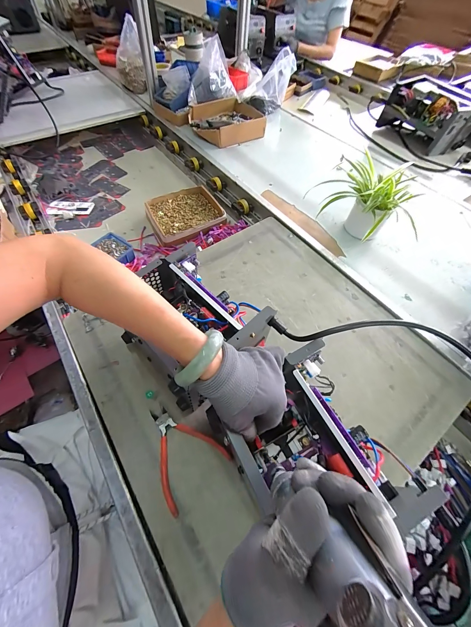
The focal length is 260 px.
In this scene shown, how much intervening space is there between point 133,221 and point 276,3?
75.10 inches

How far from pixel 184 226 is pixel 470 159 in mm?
1078

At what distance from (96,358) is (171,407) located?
0.603ft

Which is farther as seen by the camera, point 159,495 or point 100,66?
point 100,66

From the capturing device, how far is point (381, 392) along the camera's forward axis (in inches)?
20.46

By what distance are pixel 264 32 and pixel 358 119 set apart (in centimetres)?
82.3

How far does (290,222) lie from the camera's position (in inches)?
28.92

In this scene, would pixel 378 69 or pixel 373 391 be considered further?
pixel 378 69

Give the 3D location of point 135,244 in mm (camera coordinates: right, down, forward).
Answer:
(-318, -223, 780)

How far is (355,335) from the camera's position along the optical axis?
0.570 meters

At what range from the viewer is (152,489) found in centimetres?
41.9

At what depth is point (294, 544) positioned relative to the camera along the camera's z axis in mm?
178

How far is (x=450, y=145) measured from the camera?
0.959 m

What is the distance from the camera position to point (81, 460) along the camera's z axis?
50.0 centimetres

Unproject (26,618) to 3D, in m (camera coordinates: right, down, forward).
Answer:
(-0.150, 0.214, 0.199)

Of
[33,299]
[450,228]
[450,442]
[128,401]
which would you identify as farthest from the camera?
[450,228]

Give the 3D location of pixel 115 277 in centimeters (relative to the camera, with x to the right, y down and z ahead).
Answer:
(-12.5, -3.9, 25.8)

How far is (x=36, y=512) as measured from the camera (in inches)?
9.21

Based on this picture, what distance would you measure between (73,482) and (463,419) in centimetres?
71.3

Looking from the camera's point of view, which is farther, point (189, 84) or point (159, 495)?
point (189, 84)

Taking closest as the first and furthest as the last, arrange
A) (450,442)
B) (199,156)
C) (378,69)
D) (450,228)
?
(450,442), (450,228), (199,156), (378,69)

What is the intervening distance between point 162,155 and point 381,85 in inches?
51.57

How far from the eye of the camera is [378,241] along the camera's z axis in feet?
2.321
